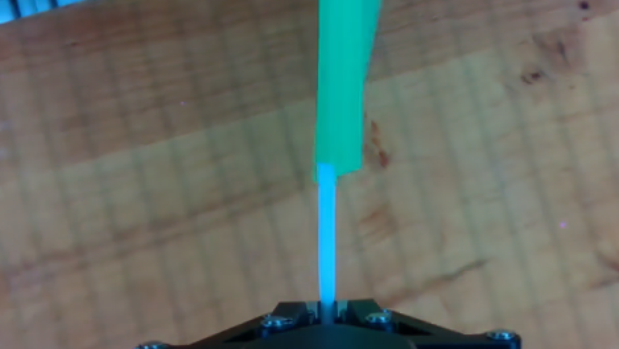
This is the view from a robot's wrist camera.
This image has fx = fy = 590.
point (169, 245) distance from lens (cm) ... 63.2
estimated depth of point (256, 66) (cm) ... 63.1
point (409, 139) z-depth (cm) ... 62.7
